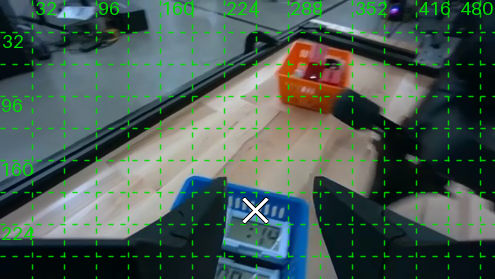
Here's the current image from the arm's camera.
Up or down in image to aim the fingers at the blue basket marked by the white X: Down.
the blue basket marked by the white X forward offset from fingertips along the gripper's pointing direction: 10 cm.
